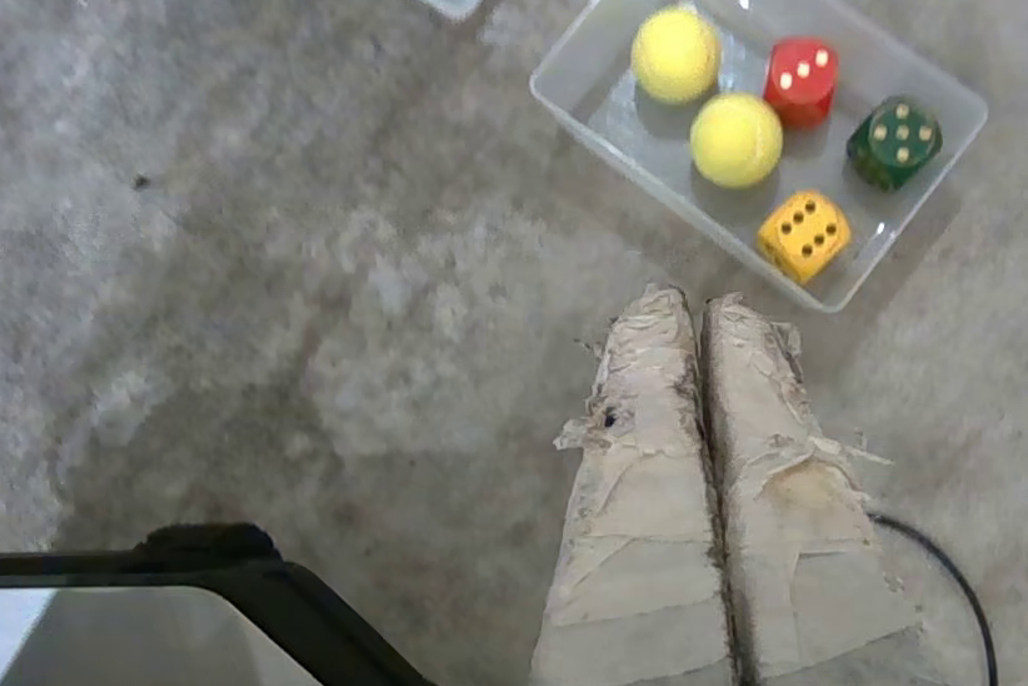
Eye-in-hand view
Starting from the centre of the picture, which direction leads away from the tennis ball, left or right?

left

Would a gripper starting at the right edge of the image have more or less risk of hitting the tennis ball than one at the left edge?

more

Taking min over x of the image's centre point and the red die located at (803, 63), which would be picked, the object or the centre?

the centre

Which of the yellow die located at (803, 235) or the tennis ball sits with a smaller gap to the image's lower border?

the yellow die

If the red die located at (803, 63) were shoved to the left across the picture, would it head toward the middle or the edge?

the middle

